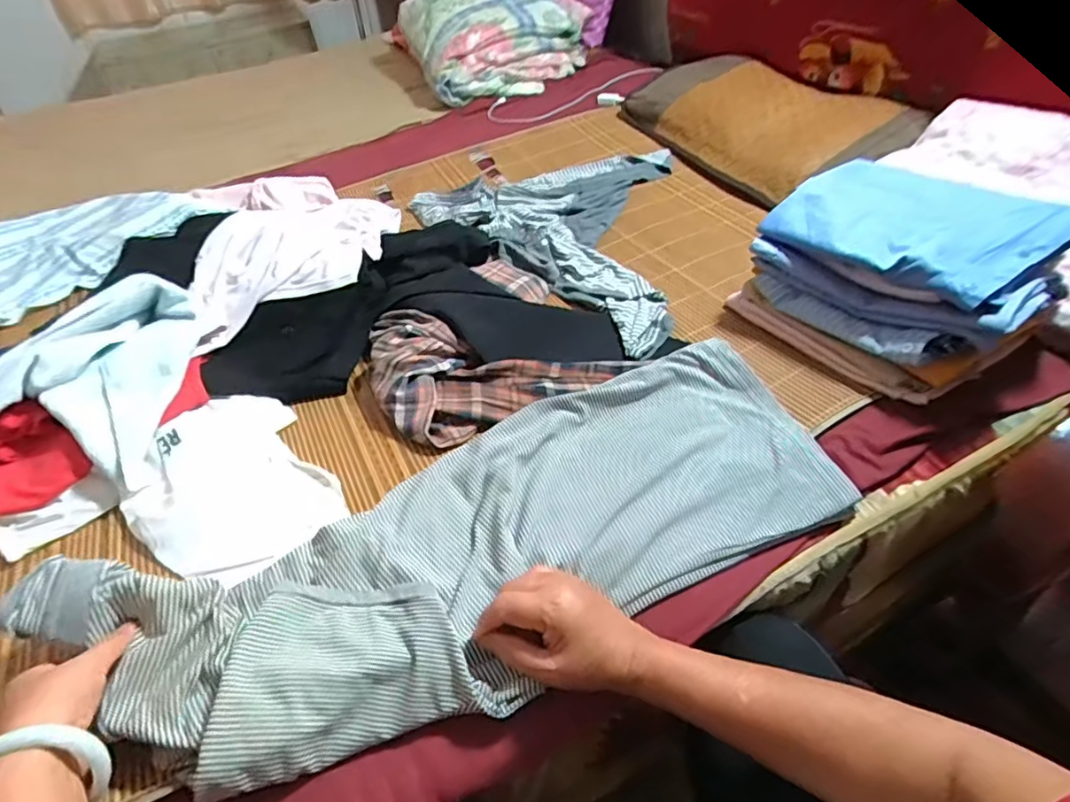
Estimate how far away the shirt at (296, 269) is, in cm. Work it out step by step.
Opposite edges: (196, 308), (398, 209)
True size ≈ 32.8 cm
Size in pixels = √((398 − 196)² + (308 − 209)²) = 225 px
Focal length ≈ 580 px
Depth = focal length × true size / size in pixels = 580 × 32.8 / 225 = 84.6 cm
